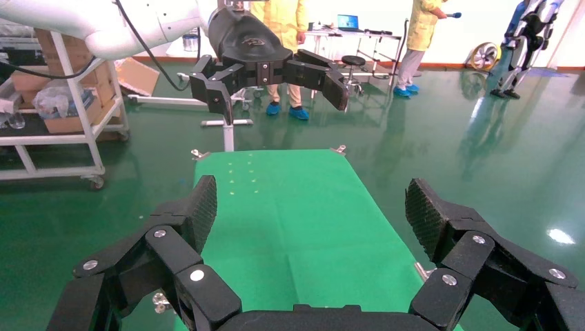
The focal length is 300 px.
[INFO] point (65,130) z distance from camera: 1780 millimetres
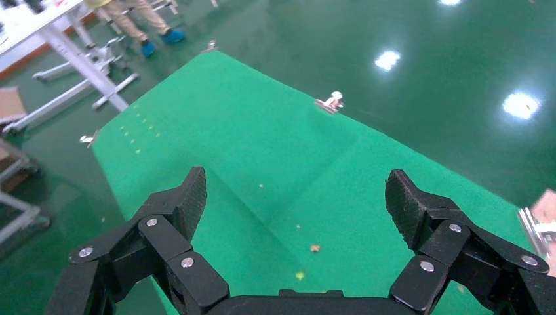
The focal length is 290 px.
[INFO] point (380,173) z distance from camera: 552 millimetres
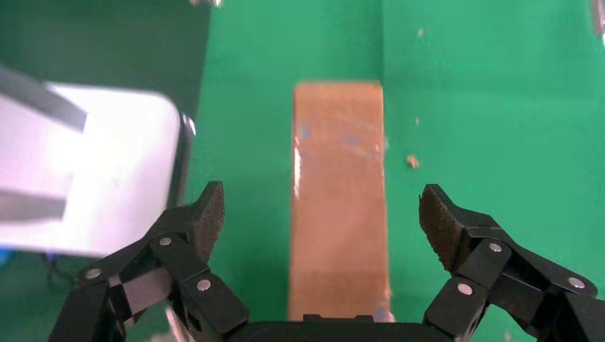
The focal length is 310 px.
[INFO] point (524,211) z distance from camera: 363 millimetres
